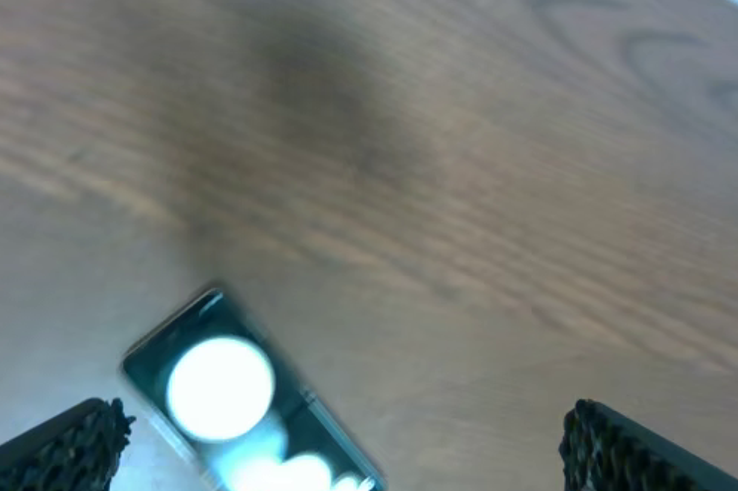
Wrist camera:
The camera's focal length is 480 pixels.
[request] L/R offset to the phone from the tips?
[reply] left by 6.7 cm
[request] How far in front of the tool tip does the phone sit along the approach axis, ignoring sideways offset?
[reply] 13.9 cm
